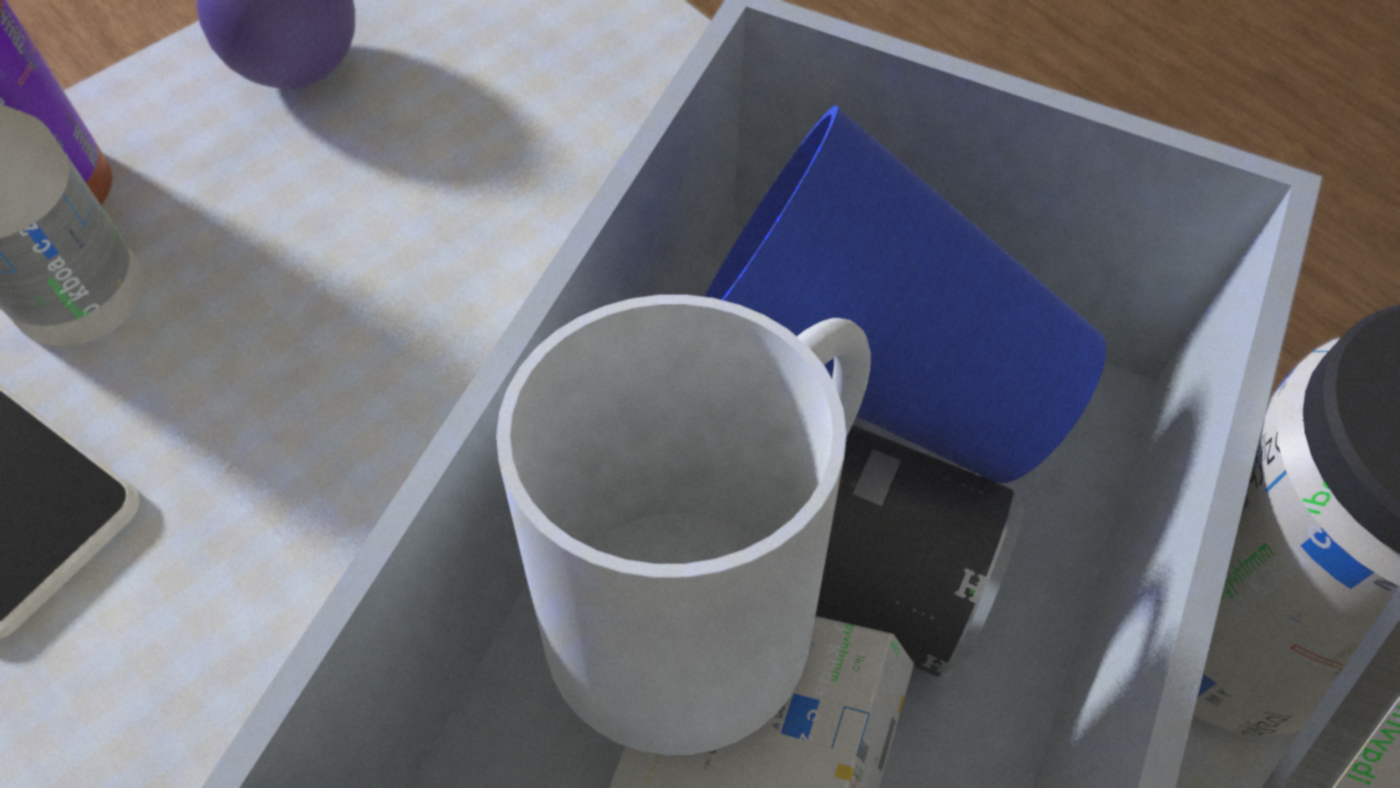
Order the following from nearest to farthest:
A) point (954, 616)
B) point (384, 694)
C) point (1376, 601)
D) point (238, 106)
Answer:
point (1376, 601) < point (384, 694) < point (954, 616) < point (238, 106)

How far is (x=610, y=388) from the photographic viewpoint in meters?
0.30

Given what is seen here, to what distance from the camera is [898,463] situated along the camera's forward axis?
36.1 centimetres

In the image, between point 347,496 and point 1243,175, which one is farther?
point 347,496

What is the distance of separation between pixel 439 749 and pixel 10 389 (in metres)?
0.23

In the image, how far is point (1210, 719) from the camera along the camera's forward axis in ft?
1.24

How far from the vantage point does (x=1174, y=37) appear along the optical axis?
1905 millimetres

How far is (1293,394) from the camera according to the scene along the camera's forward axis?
0.984ft

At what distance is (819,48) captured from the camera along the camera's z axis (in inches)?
15.31

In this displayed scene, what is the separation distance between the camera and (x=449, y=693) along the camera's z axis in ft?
1.22

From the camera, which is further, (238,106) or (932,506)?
(238,106)

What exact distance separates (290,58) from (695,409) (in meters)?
0.29

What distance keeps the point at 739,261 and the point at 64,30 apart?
1905 mm

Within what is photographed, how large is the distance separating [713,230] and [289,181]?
19.3 centimetres

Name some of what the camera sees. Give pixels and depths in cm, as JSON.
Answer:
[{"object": "mug", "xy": [678, 482], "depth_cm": 34.0}]

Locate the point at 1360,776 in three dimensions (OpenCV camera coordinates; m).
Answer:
(0.149, 0.086, 0.256)

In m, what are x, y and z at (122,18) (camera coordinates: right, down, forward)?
(-0.962, -0.625, 1.890)

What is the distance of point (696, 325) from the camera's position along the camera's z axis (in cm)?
28.3
